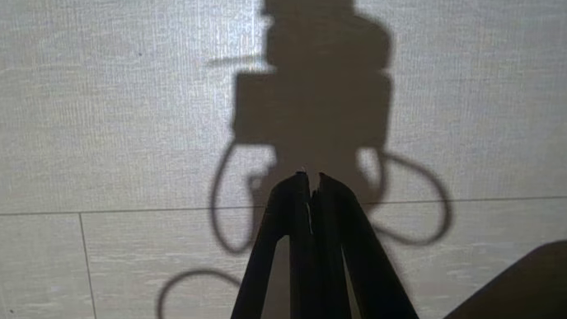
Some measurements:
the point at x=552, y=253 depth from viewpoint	48.7 cm
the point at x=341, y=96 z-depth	45.4 cm
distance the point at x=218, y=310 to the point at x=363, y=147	20.2 cm
